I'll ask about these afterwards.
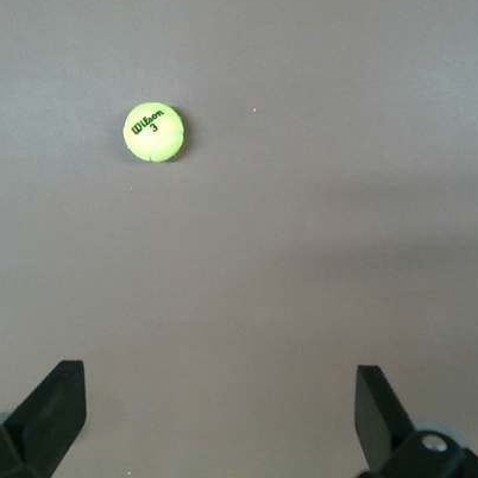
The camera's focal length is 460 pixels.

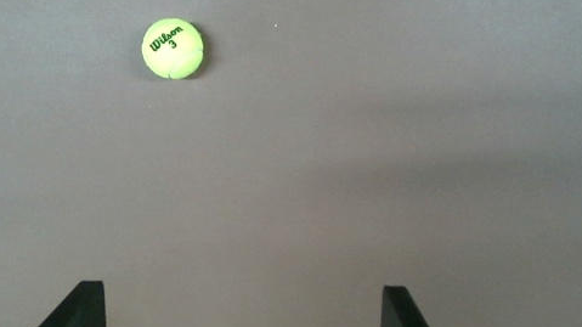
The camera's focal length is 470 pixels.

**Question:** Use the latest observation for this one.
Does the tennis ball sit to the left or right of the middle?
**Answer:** left

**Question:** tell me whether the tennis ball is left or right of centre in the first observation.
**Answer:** left

